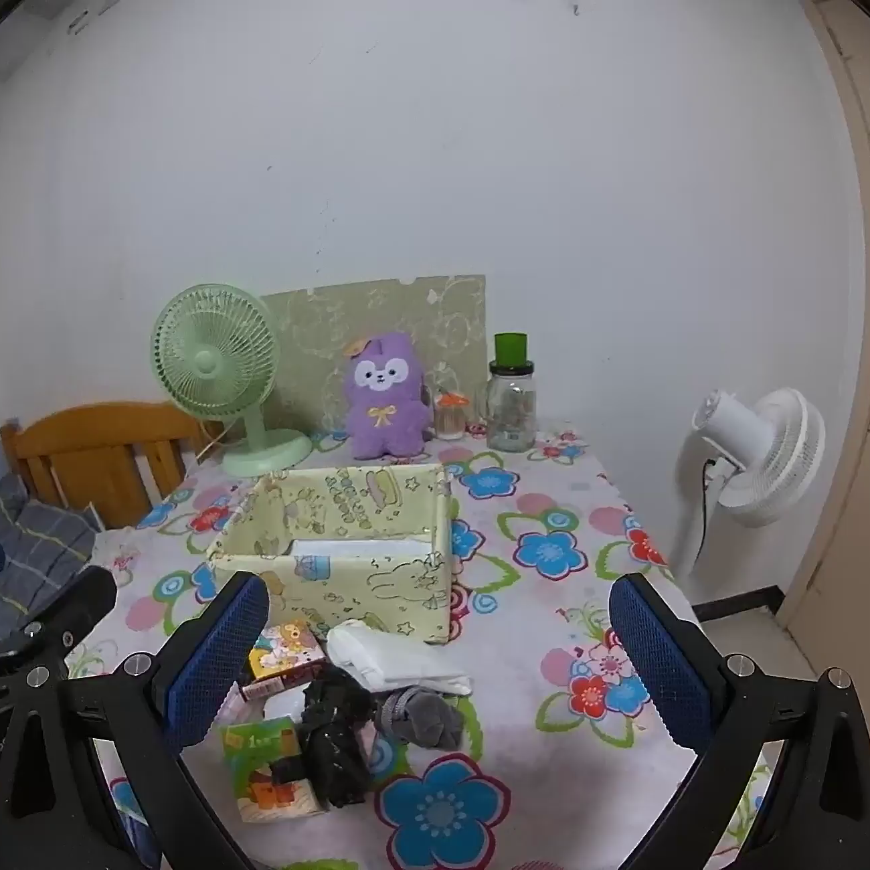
Is the 200 millimetres opening of the gripper wide enough for the purple plush toy located at (383, 385)? True or false?
Answer:
True.
In the image, is the yellow cartoon-print box located at (342, 545) down or up with respect to the purple plush toy located at (383, 385)?
Answer:
down
The purple plush toy located at (383, 385) is fixed in place. Closer to the camera or farther from it: which way does the yellow cartoon-print box located at (342, 545) have to go to reach it?
Answer:
farther
versus the white cloth located at (383, 662), is the yellow cartoon-print box located at (342, 545) farther or closer in camera depth?
Answer:
farther
Toward the green desk fan located at (212, 339), does the yellow cartoon-print box located at (342, 545) need to move up or down in the image?
Answer:
up
Along the horizontal axis of the image, is the green desk fan located at (212, 339) left or right of the white cloth located at (383, 662)?
Answer:
left
To end up at the green desk fan located at (212, 339), should the purple plush toy located at (383, 385) be nudged left or right?
Answer:
left
